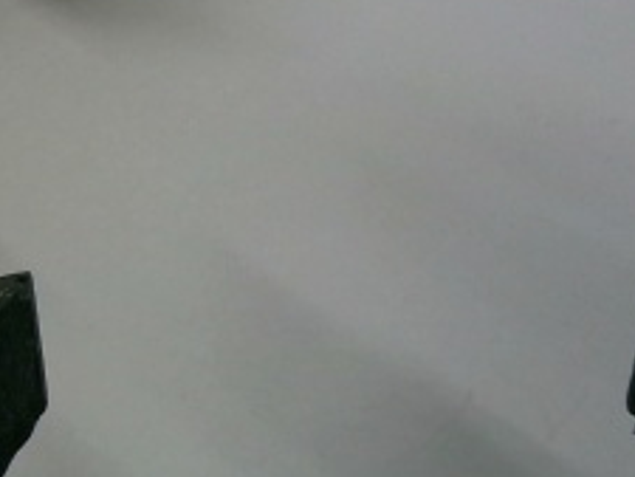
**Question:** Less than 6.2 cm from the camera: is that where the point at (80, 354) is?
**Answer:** no

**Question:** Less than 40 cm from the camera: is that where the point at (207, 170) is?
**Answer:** yes

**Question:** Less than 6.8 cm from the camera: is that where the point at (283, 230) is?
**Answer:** no

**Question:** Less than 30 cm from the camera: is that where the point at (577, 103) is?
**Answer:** yes

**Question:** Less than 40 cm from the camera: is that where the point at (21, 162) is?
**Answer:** yes

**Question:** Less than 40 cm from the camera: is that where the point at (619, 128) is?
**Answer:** yes

